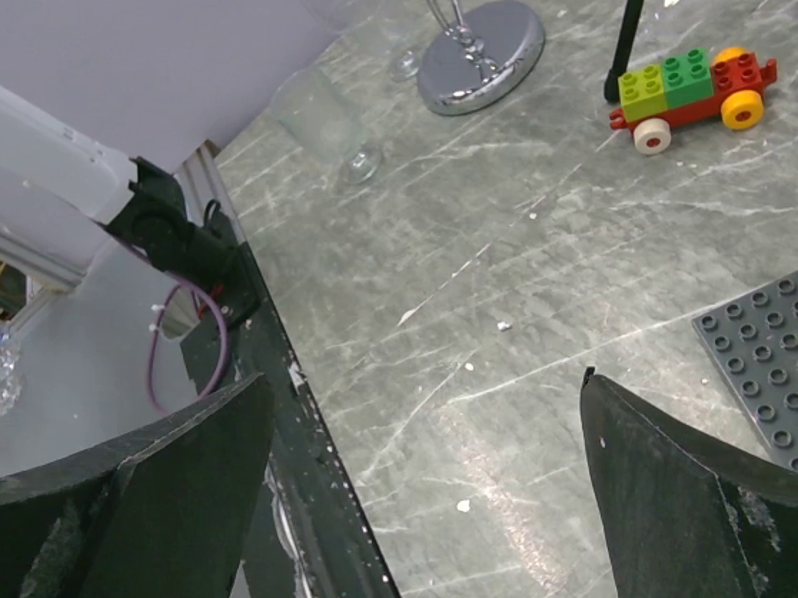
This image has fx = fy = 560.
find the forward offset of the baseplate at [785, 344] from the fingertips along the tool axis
12 centimeters
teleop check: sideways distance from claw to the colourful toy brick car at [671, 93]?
right by 17 centimeters
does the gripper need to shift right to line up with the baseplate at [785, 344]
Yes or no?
yes
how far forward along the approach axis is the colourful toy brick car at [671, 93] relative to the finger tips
31 centimeters
